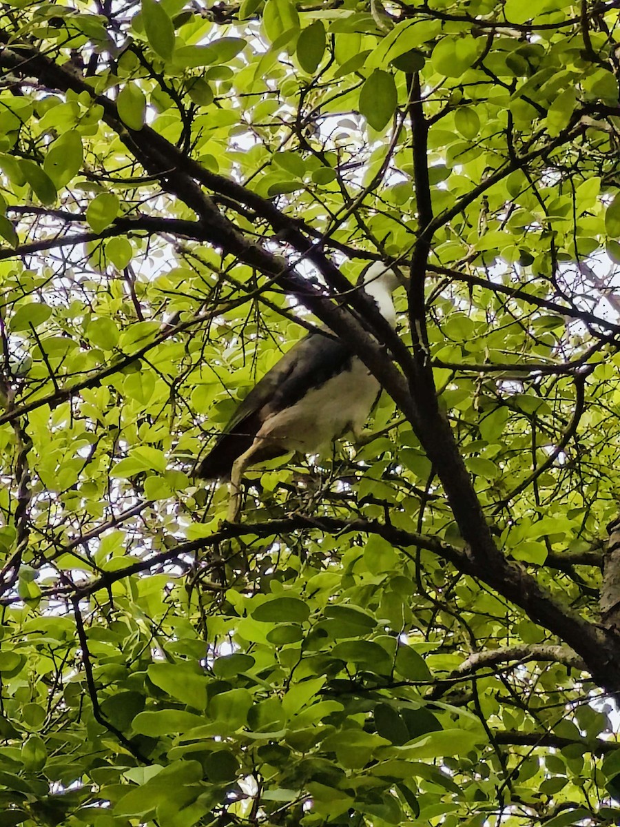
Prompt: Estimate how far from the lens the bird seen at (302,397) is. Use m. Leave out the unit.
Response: 1.181

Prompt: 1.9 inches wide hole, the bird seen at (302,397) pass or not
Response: nope

